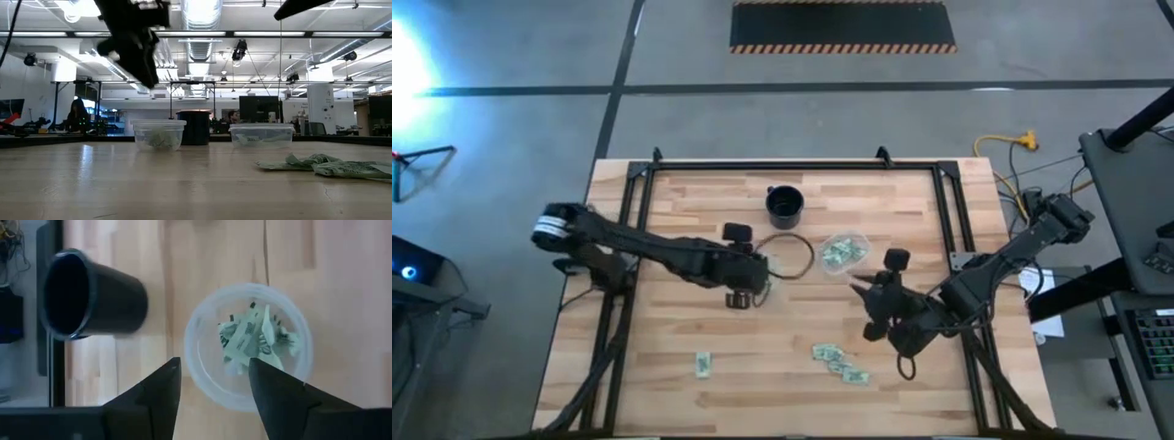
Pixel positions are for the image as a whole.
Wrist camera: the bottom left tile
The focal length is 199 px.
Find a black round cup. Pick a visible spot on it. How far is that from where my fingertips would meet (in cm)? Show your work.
Where the fingertips would meet: at (216, 366), depth: about 11.0 cm
Black round cup: at (92, 297), depth: about 19.6 cm
Forward = object depth - fingertip depth = 19.6 - 11.0 = 8.6 cm
Right of the fingertips: about -11.5 cm
Down from the fingertips: about -5.4 cm
Distance = sqrt(forward^2 + right^2 + down^2) = sqrt(8.6^2 + (-11.5)^2 + (-5.4)^2) = 15.3 cm
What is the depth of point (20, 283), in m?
2.131
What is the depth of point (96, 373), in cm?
32.1
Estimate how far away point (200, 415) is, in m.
0.238
